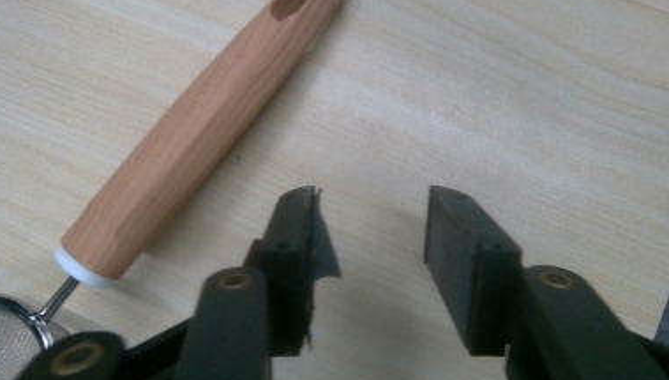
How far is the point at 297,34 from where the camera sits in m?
0.130

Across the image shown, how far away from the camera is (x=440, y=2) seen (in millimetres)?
136

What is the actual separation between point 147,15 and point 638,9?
0.174 m

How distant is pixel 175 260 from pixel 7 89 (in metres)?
0.092

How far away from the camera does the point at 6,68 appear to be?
5.70 inches

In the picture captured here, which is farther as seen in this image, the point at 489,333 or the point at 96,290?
the point at 96,290

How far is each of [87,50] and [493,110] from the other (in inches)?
5.92

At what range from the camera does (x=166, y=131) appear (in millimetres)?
125

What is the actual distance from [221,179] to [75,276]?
5.5 centimetres

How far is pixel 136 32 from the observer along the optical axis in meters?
0.142

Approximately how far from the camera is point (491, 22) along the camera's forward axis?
13.4 cm

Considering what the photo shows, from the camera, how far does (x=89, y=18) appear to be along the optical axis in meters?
0.143

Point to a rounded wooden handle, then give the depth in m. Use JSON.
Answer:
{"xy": [200, 129], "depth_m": 0.125}

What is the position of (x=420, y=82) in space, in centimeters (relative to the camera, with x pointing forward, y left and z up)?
(13.6, -3.1, 3.8)

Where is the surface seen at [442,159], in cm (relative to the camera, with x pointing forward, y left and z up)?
(13.4, -3.8, 1.0)

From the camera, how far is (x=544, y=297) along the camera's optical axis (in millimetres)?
63

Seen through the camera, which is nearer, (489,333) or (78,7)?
(489,333)
